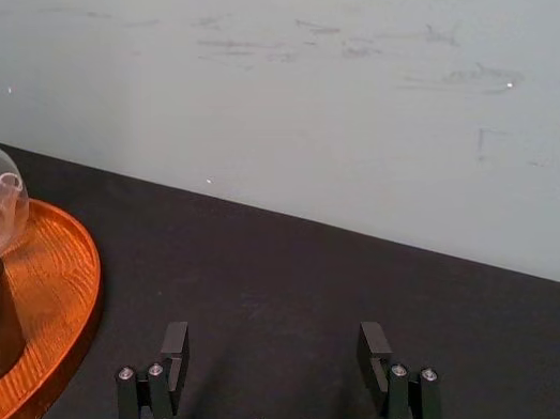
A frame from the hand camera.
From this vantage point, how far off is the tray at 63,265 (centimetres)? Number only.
33.1
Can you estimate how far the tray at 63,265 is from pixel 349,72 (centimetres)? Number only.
28.6
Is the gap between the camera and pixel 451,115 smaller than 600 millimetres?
Yes
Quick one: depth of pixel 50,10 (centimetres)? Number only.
44.2
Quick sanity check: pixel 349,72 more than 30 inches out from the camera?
No
